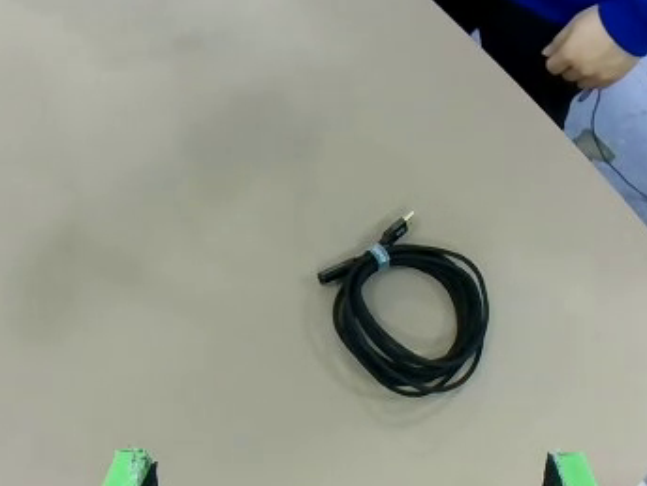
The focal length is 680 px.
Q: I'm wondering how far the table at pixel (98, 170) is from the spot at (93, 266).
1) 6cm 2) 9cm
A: 2
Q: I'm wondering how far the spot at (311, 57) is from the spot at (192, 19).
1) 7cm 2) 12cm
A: 2
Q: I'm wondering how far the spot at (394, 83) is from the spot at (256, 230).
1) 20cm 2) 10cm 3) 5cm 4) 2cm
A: 1
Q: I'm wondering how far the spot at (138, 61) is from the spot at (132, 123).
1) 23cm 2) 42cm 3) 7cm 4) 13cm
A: 3
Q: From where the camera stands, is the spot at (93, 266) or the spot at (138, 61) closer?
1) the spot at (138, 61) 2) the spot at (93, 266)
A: 2
